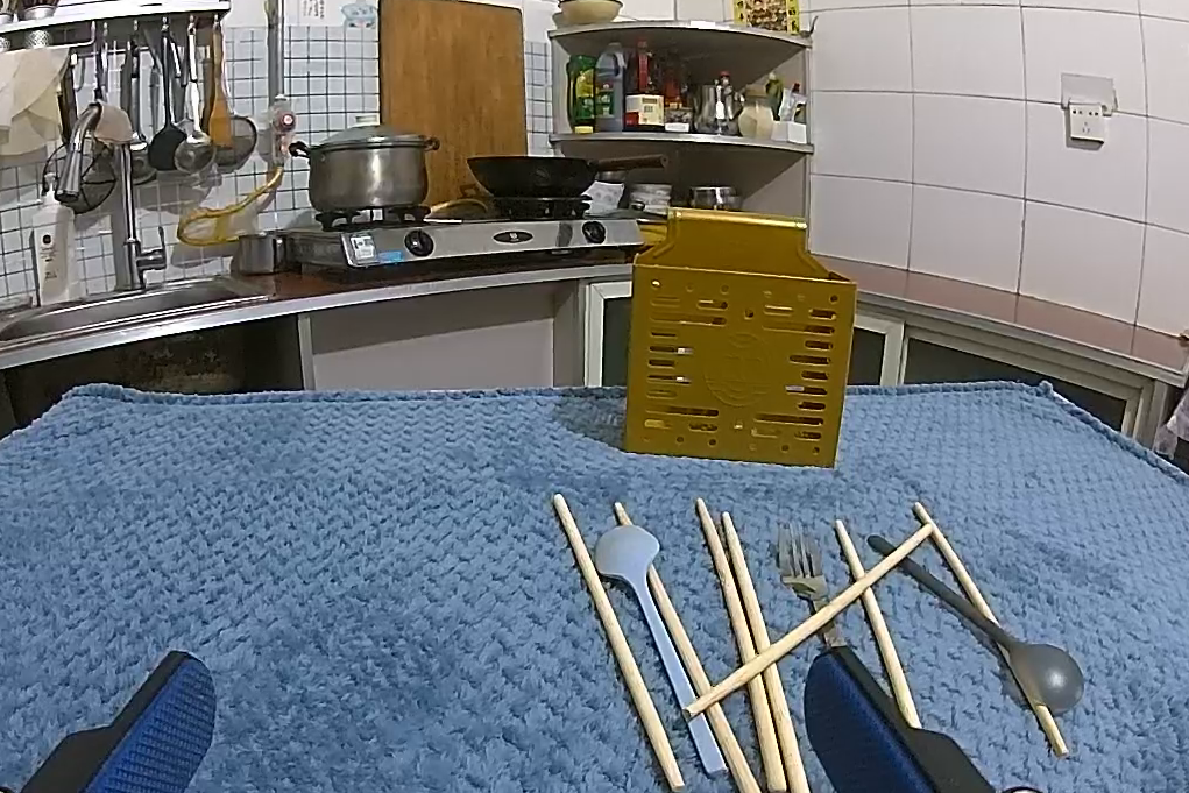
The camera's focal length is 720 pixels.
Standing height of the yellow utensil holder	14.8 cm
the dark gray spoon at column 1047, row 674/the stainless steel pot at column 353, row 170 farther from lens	The stainless steel pot
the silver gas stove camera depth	124.3 cm
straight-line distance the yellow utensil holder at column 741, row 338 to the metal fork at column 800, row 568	17.4 cm
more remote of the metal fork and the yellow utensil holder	The yellow utensil holder
